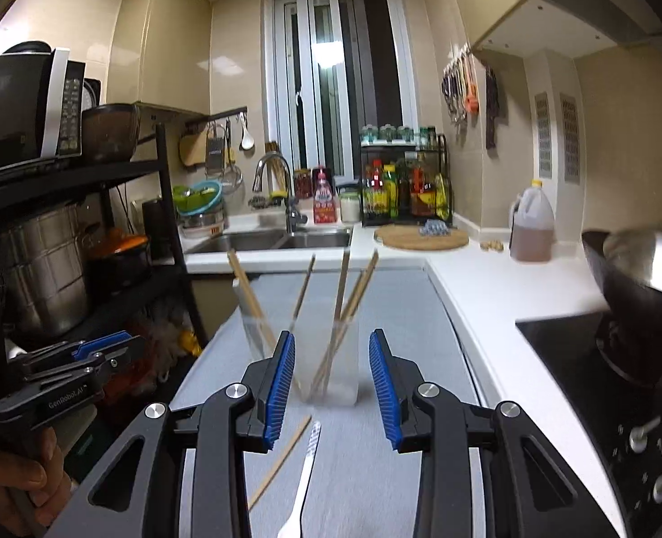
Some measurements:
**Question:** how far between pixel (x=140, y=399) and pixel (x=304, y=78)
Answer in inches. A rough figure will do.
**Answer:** approx 63 inches

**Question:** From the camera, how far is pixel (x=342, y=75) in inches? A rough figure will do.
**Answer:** I'd estimate 47 inches.

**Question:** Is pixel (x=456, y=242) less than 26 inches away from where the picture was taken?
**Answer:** no

